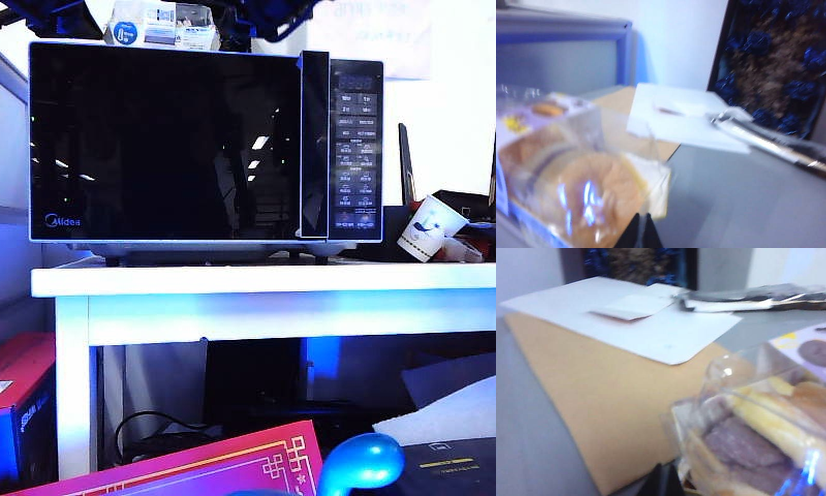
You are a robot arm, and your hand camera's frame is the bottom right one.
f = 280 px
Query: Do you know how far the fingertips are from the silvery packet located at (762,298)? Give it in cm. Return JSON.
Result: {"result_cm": 29.8}
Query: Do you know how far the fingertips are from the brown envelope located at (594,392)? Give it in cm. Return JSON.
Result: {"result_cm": 10.9}
